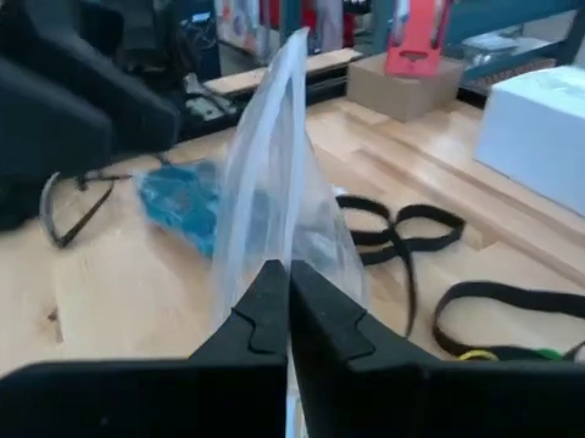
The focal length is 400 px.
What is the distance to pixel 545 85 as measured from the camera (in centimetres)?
38.6

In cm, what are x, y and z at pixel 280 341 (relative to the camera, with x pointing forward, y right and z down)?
(6.5, -0.2, 2.0)

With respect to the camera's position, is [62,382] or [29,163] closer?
[62,382]

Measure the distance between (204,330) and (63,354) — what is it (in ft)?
0.313

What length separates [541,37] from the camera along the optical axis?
6.588 ft

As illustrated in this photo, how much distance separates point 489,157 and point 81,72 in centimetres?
40.8

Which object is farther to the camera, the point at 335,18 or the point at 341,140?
the point at 335,18

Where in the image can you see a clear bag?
(274, 183)

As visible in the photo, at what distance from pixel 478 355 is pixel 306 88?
432mm

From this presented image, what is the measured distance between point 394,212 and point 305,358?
0.984ft

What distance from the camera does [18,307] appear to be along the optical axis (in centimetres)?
28.4

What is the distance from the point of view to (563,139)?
13.90 inches

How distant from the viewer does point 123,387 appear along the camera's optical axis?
0.034m

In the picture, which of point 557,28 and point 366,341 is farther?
point 557,28

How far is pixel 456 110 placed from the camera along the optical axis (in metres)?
0.542

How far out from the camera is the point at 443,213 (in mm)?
354

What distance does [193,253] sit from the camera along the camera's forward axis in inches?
13.00

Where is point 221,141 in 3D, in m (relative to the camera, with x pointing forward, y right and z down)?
(0.486, -0.089, -0.096)
